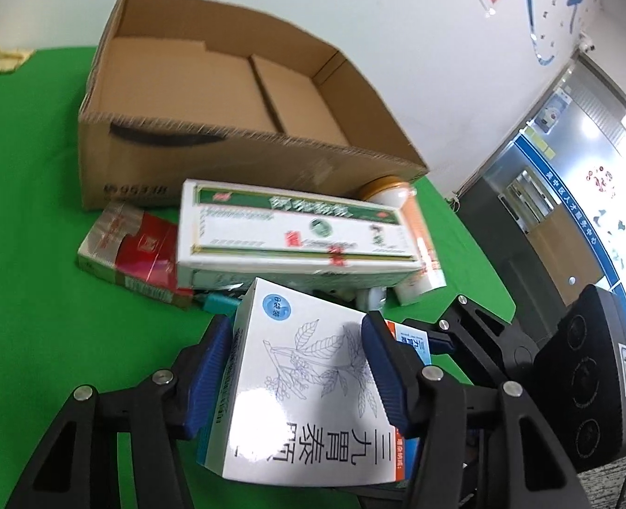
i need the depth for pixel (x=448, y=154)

67 inches

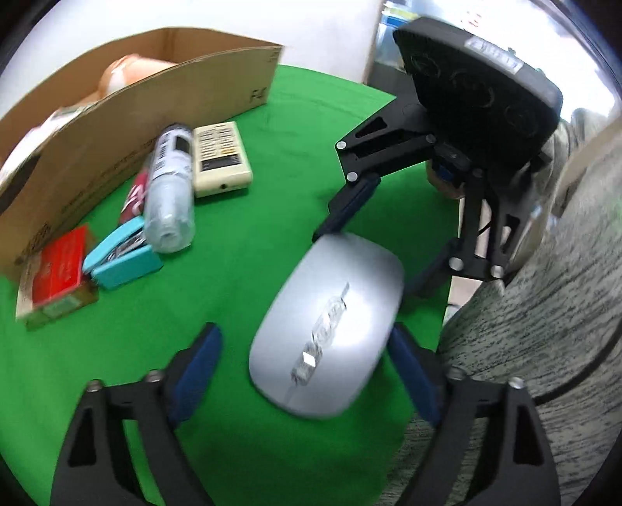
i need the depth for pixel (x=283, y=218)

7 inches

